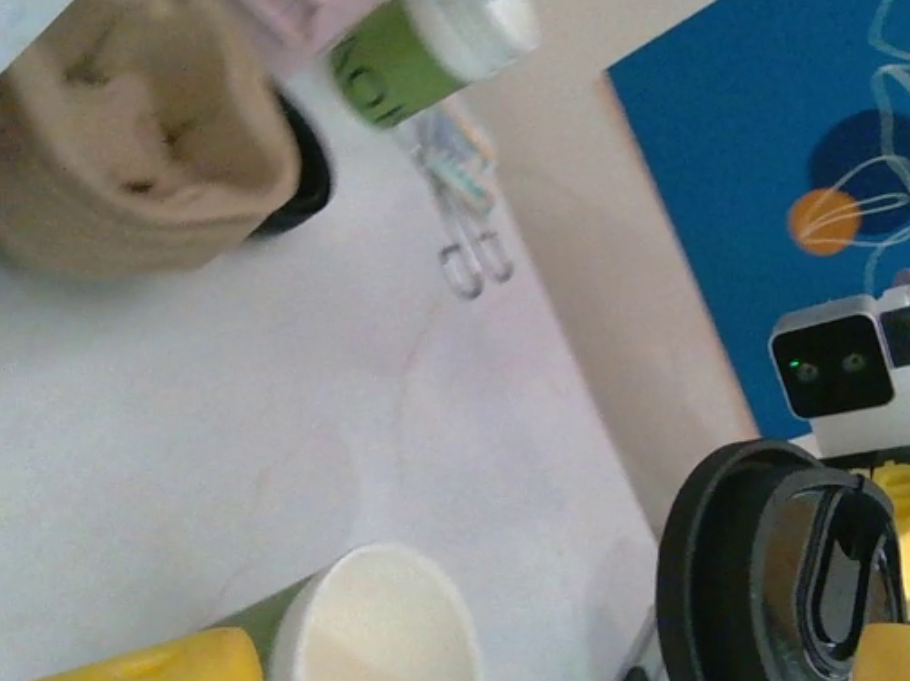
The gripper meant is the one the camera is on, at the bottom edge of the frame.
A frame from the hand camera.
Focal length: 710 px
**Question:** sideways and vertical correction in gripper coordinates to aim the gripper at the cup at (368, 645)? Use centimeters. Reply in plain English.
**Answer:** It's 6.3cm to the left and 11.0cm down.

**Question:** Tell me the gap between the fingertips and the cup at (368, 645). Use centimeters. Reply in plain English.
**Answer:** Around 17.0cm to the cup at (368, 645).

